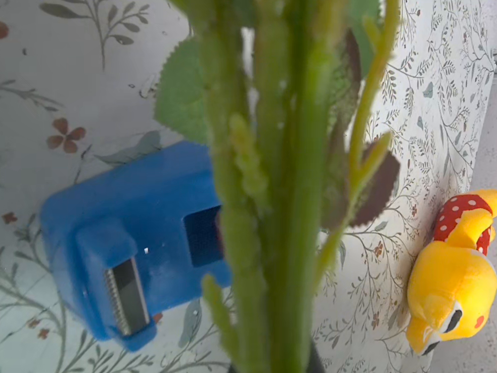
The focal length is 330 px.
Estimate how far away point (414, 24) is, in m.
0.331
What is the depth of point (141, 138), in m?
0.140
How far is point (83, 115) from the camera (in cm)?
12.4
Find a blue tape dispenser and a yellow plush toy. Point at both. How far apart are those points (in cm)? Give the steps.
Blue tape dispenser: pixel (129, 228), depth ≈ 11.5 cm
Yellow plush toy: pixel (452, 284), depth ≈ 34.0 cm
Offset across the image ≈ 25.1 cm
Depth offset = 34.0 − 11.5 = 22.5 cm
Total distance = √(offset across the image² + depth offset²) = √(25.1² + 22.5²) = 33.7 cm
